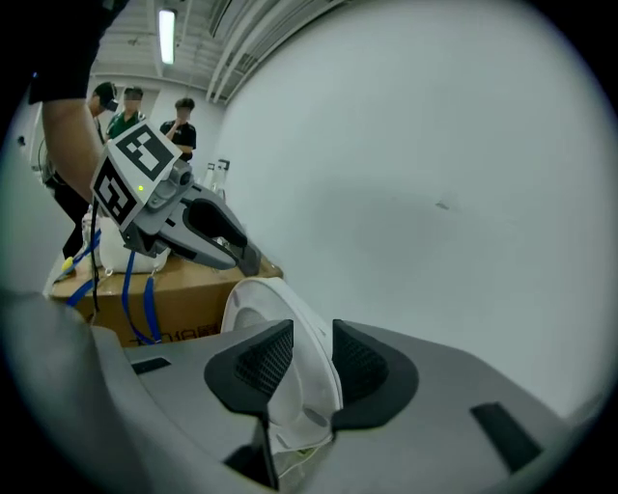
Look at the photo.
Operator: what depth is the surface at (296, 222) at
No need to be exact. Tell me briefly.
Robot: Depth: 56 centimeters.
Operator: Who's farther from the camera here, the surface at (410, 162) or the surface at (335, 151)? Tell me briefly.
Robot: The surface at (335, 151) is deeper.
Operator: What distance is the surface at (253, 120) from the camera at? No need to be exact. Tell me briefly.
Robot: It's about 105 centimeters away.
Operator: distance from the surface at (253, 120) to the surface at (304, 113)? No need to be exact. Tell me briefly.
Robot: My estimate is 87 centimeters.
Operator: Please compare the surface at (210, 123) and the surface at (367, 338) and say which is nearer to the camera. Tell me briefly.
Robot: Should be the surface at (367, 338).
